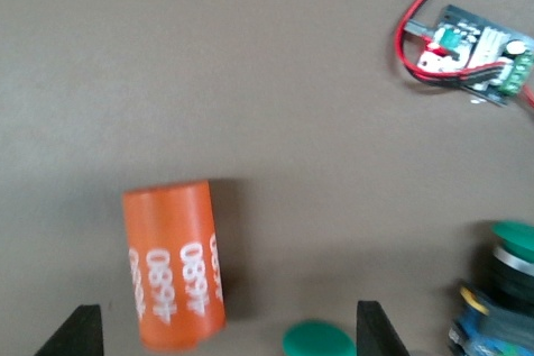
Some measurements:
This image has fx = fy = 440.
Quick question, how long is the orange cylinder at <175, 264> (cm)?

8 cm.

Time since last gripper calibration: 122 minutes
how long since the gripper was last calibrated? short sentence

It was last calibrated 122 minutes ago.

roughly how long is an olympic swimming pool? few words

50 meters

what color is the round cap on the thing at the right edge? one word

Green

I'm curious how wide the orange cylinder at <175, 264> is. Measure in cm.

4 cm.

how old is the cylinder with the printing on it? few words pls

Can't tell from the photo

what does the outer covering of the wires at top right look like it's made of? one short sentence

It looks like plastic or rubbery insulation.

